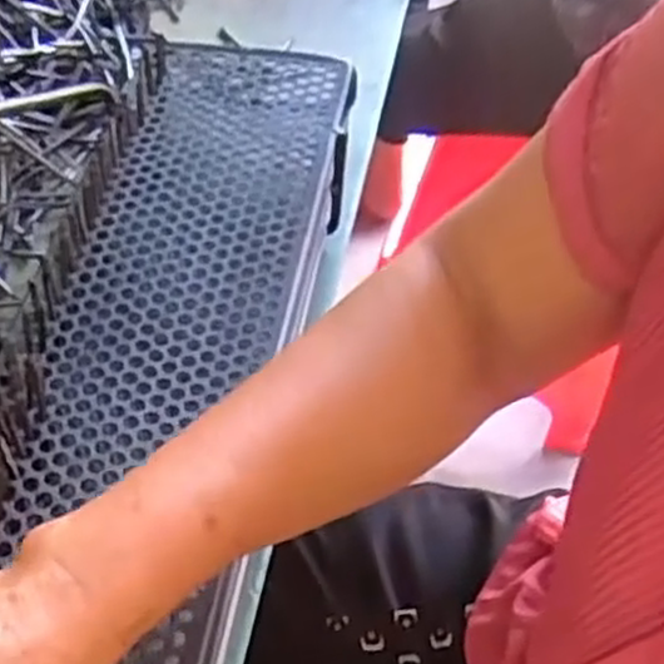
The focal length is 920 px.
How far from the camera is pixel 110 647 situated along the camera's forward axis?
278 millimetres

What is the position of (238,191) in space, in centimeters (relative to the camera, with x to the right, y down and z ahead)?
(-5.8, -8.3, 57.8)

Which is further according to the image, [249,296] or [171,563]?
[249,296]

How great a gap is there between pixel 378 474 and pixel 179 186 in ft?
0.894

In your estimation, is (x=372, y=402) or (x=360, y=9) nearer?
(x=372, y=402)

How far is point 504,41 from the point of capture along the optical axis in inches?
41.39

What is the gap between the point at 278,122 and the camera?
2.056 feet

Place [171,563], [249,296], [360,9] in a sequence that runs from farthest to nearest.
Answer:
[360,9], [249,296], [171,563]

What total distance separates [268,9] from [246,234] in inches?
17.39

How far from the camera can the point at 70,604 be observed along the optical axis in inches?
10.74

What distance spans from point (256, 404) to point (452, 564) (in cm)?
28.0

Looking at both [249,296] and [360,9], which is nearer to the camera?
[249,296]

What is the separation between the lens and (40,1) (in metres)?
0.804

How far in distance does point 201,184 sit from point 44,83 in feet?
0.797

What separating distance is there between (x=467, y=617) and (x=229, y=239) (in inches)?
9.88

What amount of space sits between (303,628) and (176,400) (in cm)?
20.9

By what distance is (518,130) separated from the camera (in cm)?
109.3

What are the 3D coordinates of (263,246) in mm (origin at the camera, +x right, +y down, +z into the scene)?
(-41, -48, 544)

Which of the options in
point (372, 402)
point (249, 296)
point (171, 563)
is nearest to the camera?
point (171, 563)

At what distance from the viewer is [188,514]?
0.995 ft

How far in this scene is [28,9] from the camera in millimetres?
784

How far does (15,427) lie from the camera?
431mm

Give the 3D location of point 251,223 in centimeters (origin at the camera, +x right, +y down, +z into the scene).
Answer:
(-4.9, -6.2, 55.9)
